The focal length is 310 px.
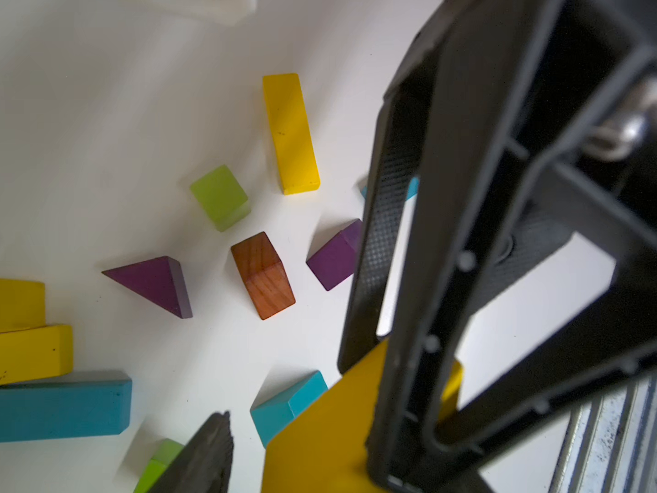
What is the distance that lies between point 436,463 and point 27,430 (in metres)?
0.25

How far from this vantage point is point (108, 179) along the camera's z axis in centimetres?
22.4

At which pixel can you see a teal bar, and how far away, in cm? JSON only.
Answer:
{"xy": [45, 408], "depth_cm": 18.5}

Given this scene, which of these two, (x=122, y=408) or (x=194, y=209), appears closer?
(x=122, y=408)

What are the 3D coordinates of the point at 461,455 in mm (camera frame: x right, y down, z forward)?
(27, 40, 62)

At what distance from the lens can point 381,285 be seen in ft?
0.31

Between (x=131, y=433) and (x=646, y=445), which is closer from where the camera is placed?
(x=131, y=433)

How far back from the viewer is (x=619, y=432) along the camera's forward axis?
26.9 centimetres

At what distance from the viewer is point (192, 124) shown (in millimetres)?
242

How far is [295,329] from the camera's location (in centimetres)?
23.4

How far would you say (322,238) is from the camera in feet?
0.81

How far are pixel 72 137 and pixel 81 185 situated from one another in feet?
0.12

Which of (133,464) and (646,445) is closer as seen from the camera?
(133,464)

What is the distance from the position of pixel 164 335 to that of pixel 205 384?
4.4cm

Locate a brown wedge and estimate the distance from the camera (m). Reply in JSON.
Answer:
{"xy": [263, 274], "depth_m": 0.209}

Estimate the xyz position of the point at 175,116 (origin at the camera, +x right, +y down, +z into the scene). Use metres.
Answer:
(-0.120, -0.095, 0.240)

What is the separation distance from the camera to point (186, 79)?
0.25m

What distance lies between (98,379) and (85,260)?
3.07 inches

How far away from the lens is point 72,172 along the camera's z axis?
0.723ft
